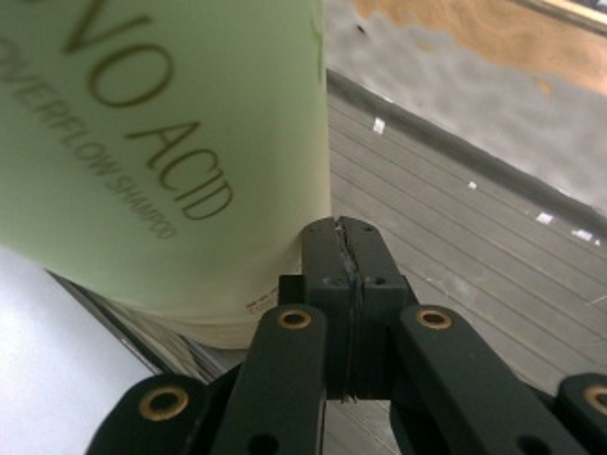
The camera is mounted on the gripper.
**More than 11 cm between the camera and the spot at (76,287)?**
yes

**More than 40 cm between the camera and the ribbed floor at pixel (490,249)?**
no

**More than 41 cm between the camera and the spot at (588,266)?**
no

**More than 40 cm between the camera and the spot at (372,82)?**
no

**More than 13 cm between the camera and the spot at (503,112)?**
yes

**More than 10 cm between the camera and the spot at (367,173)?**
yes

